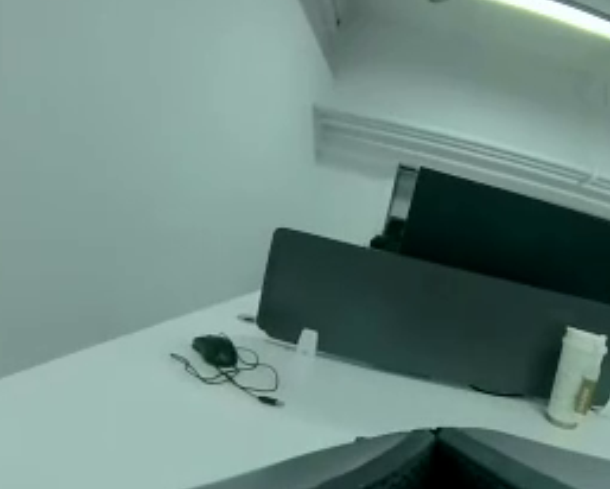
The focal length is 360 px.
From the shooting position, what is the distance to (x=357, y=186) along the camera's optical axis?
3787 mm

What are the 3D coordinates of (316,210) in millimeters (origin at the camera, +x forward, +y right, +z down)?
(3879, 119, -367)

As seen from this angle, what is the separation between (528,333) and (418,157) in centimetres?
306.7

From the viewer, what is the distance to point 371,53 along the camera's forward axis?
11.644 ft

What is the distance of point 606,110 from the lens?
277.0cm

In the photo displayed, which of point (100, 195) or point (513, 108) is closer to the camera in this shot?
point (100, 195)

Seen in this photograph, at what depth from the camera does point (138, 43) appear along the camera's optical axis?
4.381ft

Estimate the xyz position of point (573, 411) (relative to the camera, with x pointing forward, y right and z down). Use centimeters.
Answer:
(50.7, 48.5, 32.8)

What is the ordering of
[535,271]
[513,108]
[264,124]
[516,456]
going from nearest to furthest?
[516,456] → [535,271] → [264,124] → [513,108]

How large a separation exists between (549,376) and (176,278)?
69.75 inches

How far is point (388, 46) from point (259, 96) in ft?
6.326

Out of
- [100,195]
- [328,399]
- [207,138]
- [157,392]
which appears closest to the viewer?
[157,392]

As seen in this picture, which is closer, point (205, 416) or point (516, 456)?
point (516, 456)

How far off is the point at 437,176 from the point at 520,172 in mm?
2915

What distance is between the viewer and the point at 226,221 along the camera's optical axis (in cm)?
233.2

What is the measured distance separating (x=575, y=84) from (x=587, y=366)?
150.59 inches

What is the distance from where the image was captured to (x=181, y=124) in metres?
1.741

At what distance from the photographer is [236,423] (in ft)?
1.560

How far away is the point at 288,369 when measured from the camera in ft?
2.237

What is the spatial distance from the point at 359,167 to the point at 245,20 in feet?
6.840

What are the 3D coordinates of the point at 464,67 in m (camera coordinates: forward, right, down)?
(3.242, 1.537, -1.875)

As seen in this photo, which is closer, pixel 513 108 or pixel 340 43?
pixel 513 108

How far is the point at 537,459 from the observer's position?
0.226ft
